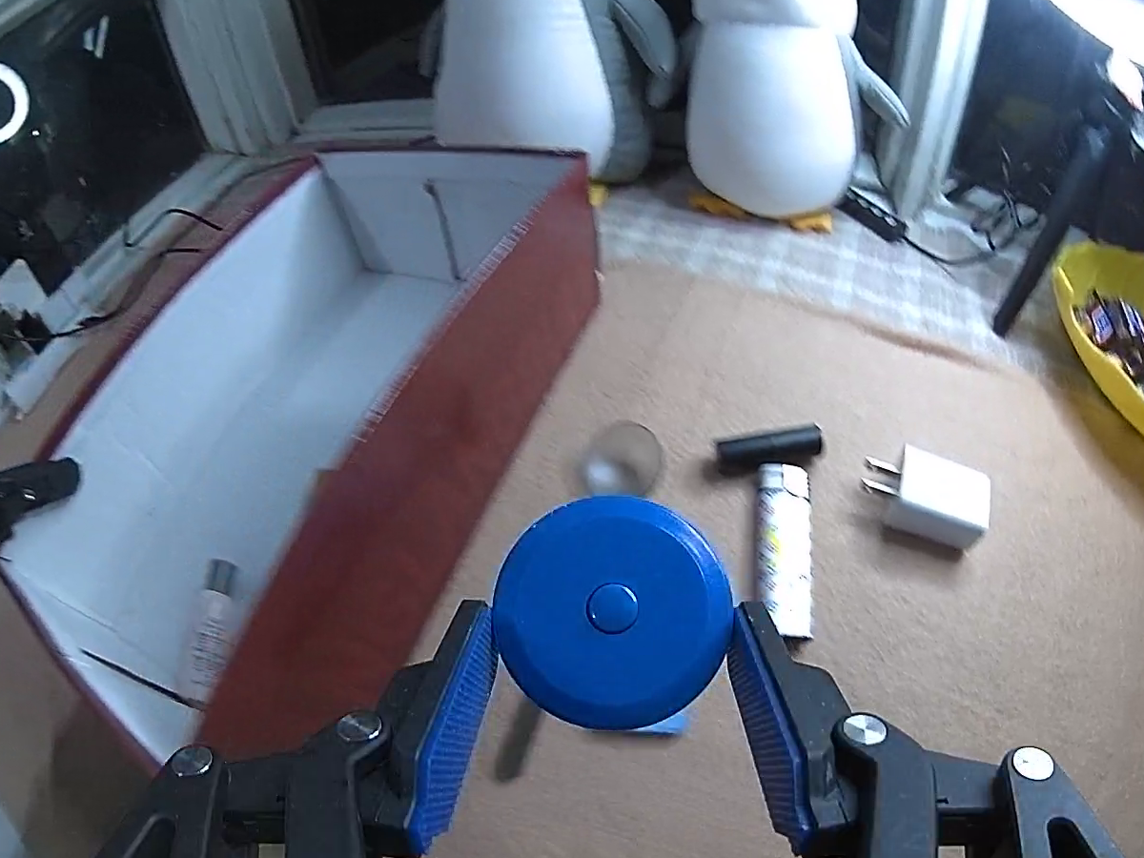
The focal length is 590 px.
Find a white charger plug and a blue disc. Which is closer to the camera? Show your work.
White charger plug: pixel (938, 495), depth ≈ 23.8 cm
Blue disc: pixel (609, 607), depth ≈ 11.4 cm
Comparison: 11.4 < 23.8
Answer: blue disc
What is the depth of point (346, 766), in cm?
6.7
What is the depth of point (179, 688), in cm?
20.4
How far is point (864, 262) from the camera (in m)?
0.372
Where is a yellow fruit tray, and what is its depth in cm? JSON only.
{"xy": [1086, 267], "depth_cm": 31.0}
